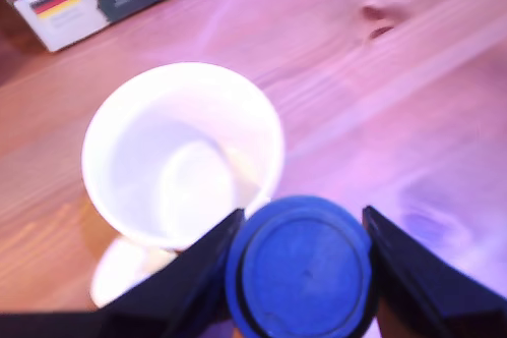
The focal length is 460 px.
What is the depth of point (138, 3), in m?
0.310
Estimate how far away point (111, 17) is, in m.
0.306
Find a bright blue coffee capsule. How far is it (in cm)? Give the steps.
Position in the image: (302, 296)
Opposite edges: (225, 284), (371, 273)
Span in the image = sqrt((371 - 225)^2 + (284 - 273)^2) = 146 px
Physical span ≈ 3.2 cm
Depth = focal length * physical span / span in the image = 460 * 3.2 / 146 = 10.1 cm
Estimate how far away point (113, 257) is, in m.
0.186
